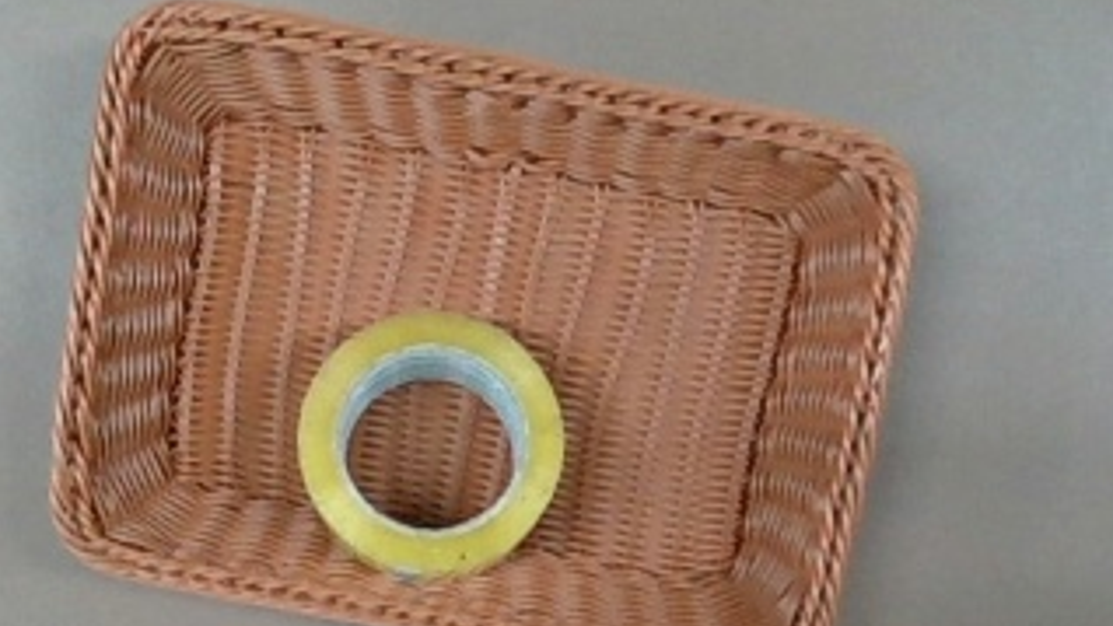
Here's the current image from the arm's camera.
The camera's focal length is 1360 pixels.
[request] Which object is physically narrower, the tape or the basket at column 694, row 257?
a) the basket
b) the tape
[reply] b
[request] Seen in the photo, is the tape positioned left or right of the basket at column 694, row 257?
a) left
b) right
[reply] a
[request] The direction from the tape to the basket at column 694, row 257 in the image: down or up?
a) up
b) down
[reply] a
